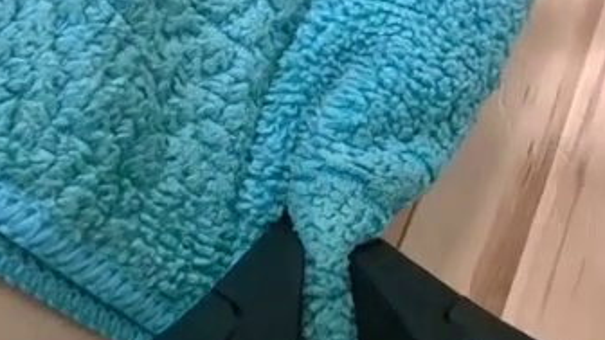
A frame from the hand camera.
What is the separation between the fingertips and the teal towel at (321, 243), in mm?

14

